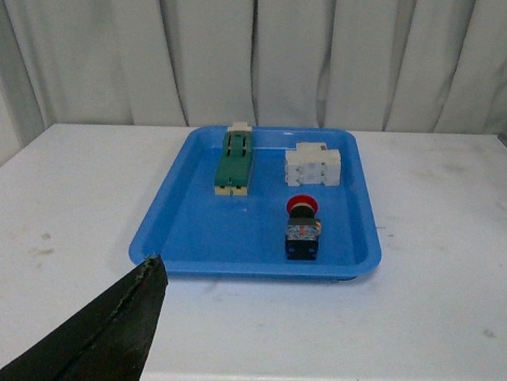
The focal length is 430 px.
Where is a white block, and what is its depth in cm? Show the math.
Position in the image: (313, 167)
Edge pixels: (285, 164), (340, 164)
Apparent size = 340 − 285 = 55 px
Real size ≈ 7.3 cm
Distance = focal length × real size ÷ apparent size = 430 × 7.3 ÷ 55 = 57.1 cm
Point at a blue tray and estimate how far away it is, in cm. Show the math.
Position in the image: (181, 231)
Edge pixels: (155, 198), (370, 206)
Apparent size = √((370 − 155)² + (206 − 198)²) = 215 px
Real size ≈ 26.0 cm
Distance = focal length × real size ÷ apparent size = 430 × 26.0 ÷ 215 = 52.0 cm
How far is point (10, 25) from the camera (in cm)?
63.4
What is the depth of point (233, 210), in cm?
54.3
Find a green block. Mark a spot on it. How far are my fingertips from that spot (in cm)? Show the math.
Where the fingertips would meet: at (329, 262), depth ≈ 10.2 cm
Green block: at (235, 161), depth ≈ 59.0 cm
Ahead = object depth − fingertip depth = 59.0 − 10.2 = 48.8 cm
Right of the fingertips ≈ -8.7 cm
Down from the fingertips ≈ -3.7 cm
Total distance = √(ahead² + right² + down²) = √(48.8² + (-8.7)² + (-3.7)²) = 49.7 cm
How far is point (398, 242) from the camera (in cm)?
49.9
